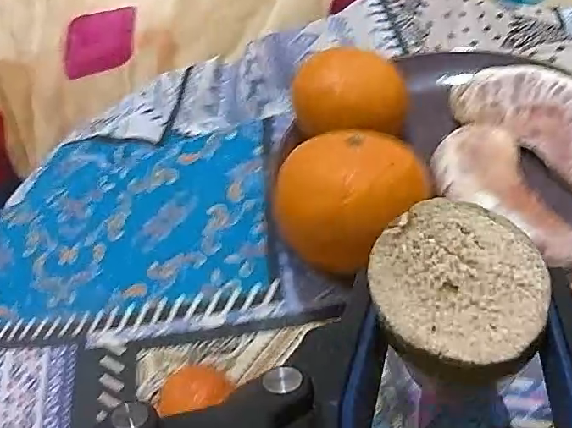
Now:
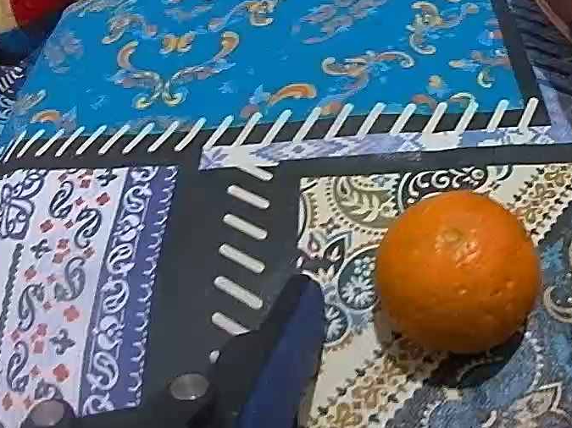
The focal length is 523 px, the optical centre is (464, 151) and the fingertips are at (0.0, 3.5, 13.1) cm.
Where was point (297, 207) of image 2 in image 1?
[137, 370]
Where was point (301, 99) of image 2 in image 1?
[138, 296]
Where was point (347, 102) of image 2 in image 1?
[164, 296]
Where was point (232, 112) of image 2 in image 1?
[102, 307]
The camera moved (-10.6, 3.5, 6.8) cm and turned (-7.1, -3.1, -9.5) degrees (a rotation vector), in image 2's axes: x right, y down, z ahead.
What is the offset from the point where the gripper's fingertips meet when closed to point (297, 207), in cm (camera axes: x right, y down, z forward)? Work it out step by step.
Same point in image 1: (137, 370)
Lens distortion: too large to triangulate
Estimated depth: about 14.0 cm
Right of the camera: about -4.7 cm
Down from the camera: about 1.6 cm
Offset = (right, down, depth) - fingertips = (-4.7, 1.6, 14.0) - (0.0, 3.5, 13.1) = (-4.7, -1.9, 0.9) cm
Between the fingers? maybe
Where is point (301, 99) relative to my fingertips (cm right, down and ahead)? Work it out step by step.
Same point in image 1: (138, 296)
Lens distortion: too large to triangulate
Estimated depth: about 16.4 cm
Right of the camera: about -5.3 cm
Down from the camera: about -1.7 cm
Offset = (right, down, depth) - fingertips = (-5.3, -1.7, 16.4) - (0.0, 3.5, 13.1) = (-5.3, -5.2, 3.3) cm
Between the fingers? no
